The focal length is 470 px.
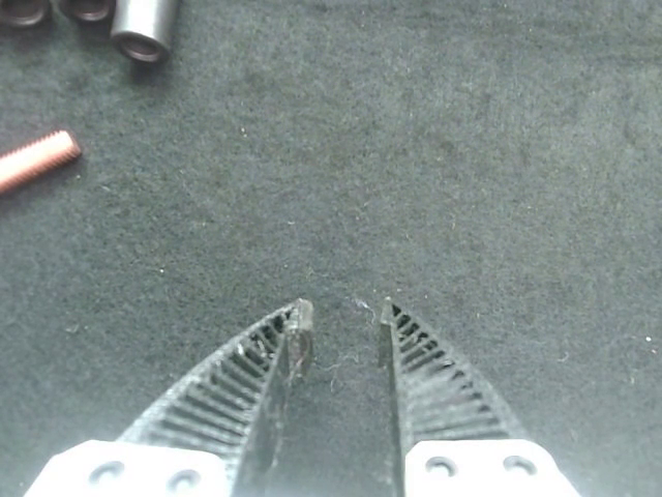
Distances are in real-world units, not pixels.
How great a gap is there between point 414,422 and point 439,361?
0.061 ft

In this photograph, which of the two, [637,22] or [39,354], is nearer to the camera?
[39,354]

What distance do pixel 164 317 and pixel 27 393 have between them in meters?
0.046

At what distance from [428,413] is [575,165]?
0.118 m

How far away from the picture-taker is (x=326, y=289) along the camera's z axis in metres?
0.154

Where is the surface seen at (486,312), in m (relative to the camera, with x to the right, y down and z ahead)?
(0.048, 0.021, 0.155)

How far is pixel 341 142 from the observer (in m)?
0.163

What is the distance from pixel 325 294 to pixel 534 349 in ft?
0.232

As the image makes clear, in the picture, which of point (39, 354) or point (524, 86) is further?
point (524, 86)

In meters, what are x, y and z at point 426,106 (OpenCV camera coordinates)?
(0.030, -0.051, 0.167)

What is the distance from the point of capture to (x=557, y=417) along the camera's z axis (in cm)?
15.0

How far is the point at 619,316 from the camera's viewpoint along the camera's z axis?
6.18 inches

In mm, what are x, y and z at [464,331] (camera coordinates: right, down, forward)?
(40, 27, 154)

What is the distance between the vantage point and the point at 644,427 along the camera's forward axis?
15.1cm

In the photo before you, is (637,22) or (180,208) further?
(637,22)

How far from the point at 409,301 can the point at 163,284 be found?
8.0cm

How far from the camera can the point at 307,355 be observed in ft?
0.401

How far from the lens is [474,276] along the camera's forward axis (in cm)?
15.7

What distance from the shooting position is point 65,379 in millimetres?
144

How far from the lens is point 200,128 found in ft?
0.528

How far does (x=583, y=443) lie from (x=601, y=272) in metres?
0.056
